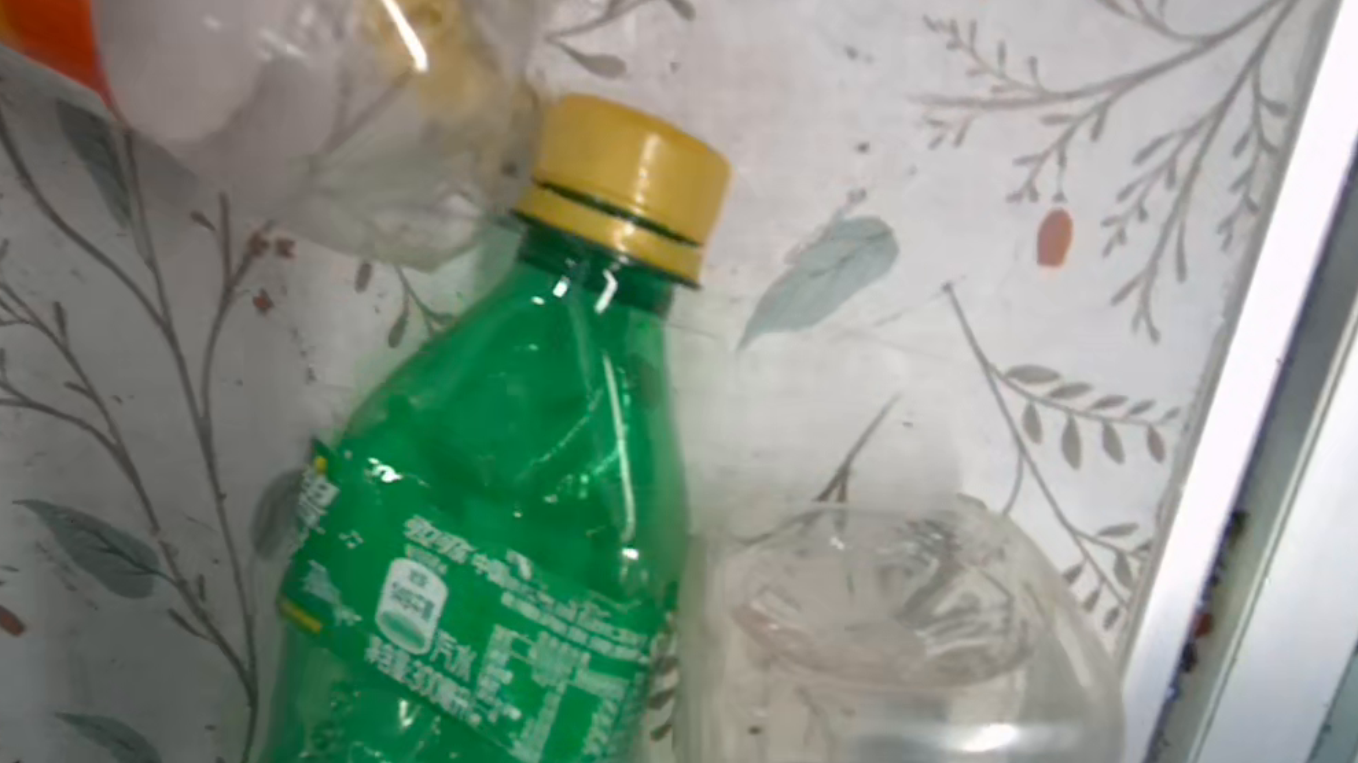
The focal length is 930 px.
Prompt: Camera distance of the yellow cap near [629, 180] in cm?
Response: 13.0 centimeters

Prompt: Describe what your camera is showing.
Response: A green plastic bottle with a yellow cap lies on a pale surface patterned with leaves and branches, with clear plastic bottles or containers beside it.

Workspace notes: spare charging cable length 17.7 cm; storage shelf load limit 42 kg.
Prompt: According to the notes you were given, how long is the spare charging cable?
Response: The spare charging cable is 17.7 cm long.

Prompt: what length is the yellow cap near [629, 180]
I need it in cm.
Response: 2.8 centimeters

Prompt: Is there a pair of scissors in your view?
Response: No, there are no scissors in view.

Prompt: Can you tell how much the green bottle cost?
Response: No, I can't tell what the bottle cost from this picture.

